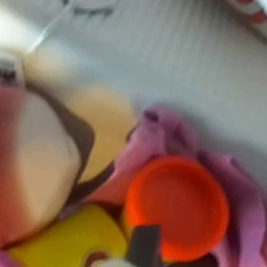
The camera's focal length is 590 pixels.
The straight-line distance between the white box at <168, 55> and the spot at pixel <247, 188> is 8 centimetres.
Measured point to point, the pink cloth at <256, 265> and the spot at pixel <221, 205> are 4 centimetres apart.
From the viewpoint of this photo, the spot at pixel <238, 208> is 30 centimetres away.
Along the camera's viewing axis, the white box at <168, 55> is 32 centimetres out.
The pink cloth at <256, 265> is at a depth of 29 centimetres.
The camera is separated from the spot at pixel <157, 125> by 29 centimetres.
